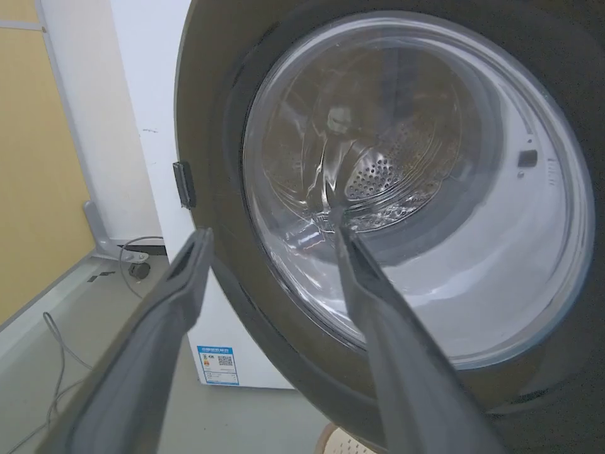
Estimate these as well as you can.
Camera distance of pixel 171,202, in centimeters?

43.1 centimeters.

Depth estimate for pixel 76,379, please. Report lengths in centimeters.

67.1 centimeters.

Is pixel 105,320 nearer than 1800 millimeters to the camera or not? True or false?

True.

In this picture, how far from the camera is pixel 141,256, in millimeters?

1028 millimeters.

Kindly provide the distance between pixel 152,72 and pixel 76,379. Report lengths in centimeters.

71.8 centimeters.

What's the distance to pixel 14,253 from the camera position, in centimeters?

74.2 centimeters.

